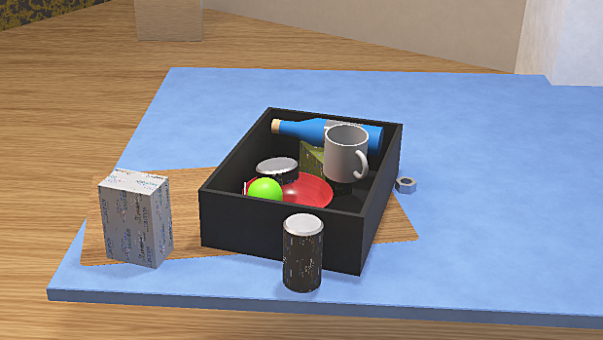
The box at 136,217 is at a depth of 1.23 m.
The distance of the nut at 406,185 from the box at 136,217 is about 0.58 m.
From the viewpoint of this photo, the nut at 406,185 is 1.52 m away.
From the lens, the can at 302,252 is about 1.18 m away.
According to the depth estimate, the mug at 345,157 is 1.38 m from the camera.
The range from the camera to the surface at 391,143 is 1.47 m.
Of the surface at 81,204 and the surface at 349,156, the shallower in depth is the surface at 349,156.
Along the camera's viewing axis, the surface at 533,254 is 1.34 m out.
